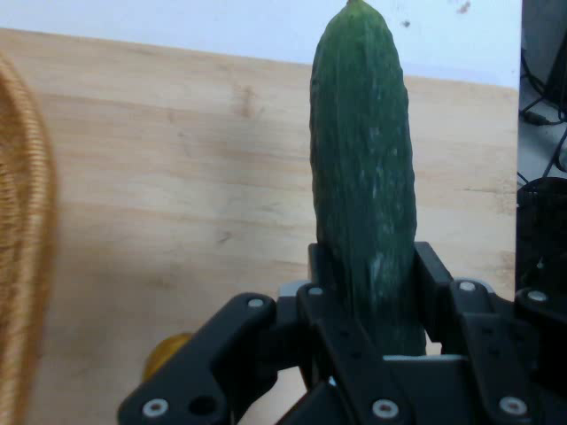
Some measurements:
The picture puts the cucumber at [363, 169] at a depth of 171 millimeters.
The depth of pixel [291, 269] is 343 millimeters.
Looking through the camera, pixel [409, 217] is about 175 millimeters away.
